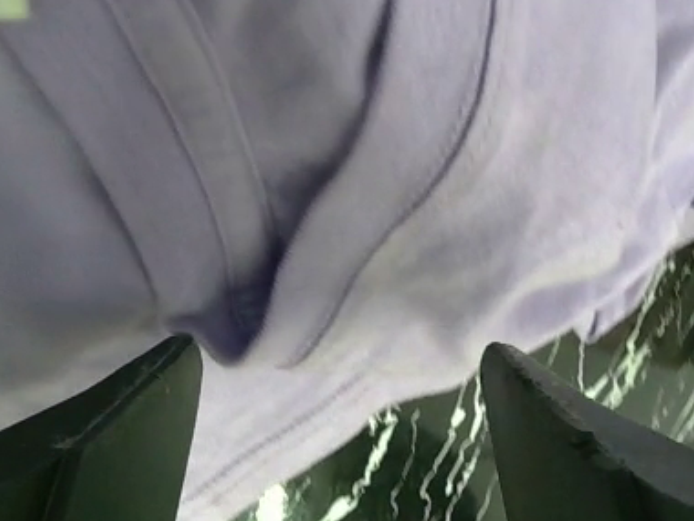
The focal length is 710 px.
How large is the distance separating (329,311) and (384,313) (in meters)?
0.013

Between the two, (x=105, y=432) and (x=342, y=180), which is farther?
(x=342, y=180)

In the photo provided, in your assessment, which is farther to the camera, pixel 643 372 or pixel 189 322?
pixel 643 372

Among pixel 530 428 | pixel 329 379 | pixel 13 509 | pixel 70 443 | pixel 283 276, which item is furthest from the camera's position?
pixel 329 379

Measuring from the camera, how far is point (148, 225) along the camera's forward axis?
0.423 feet

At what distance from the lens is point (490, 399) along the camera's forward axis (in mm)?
150

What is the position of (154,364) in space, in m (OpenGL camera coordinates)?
(-0.035, -0.019, -0.129)

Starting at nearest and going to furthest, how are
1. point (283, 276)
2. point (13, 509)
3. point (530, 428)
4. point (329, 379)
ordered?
point (13, 509) → point (530, 428) → point (283, 276) → point (329, 379)

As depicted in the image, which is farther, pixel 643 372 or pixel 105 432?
pixel 643 372

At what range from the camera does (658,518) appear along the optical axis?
6.9 cm

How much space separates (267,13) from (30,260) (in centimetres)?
5.8

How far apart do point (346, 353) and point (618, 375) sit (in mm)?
237

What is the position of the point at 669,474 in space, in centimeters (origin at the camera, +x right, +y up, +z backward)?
(3.8, -2.5, -8.3)

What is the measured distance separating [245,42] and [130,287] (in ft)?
0.163

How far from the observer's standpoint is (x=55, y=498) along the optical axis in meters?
0.080

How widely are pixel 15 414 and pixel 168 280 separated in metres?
0.038

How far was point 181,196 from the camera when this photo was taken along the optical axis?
0.129 m

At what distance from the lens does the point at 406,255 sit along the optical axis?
143 mm

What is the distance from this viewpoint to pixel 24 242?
0.396ft

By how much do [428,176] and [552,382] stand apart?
1.68 inches

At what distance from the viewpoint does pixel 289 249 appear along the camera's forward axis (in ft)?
0.453

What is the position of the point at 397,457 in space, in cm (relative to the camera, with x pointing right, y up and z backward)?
(1.7, -6.8, -24.2)

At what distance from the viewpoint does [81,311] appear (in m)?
0.129
